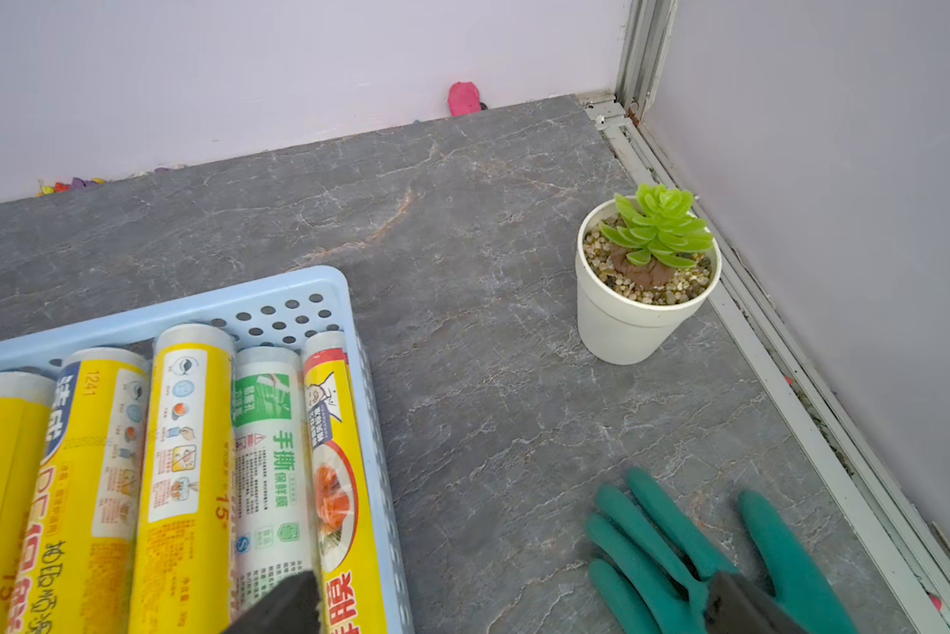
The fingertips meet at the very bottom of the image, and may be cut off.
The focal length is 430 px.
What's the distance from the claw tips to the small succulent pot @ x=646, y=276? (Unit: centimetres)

About 22.5 centimeters.

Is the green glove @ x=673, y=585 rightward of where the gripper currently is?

Yes.

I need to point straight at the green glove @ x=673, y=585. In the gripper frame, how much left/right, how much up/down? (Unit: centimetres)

Right by 9.8 centimeters; down by 13.6 centimeters.

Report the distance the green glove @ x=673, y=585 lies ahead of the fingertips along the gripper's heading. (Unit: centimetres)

About 11.0 centimeters.

